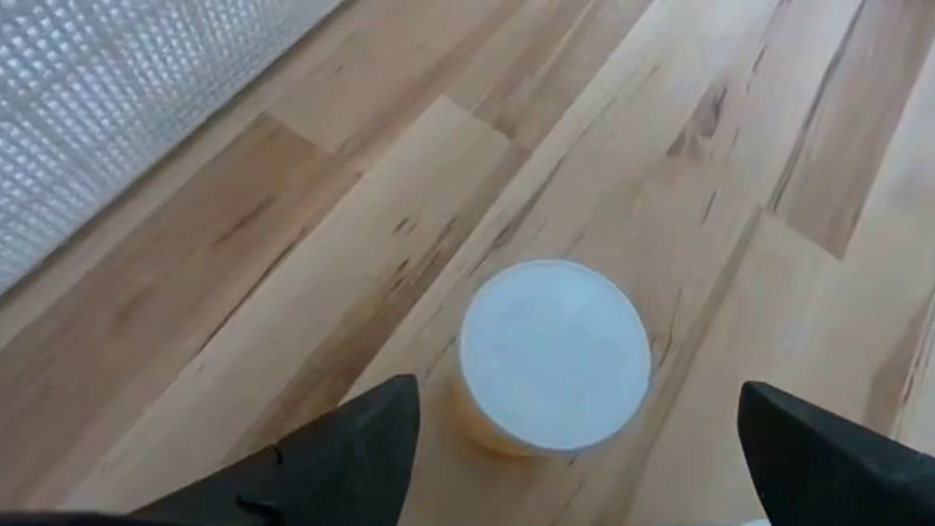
What is the separation between the fingertips and the white cap? Use cm. -> The gap is 1.9 centimeters.
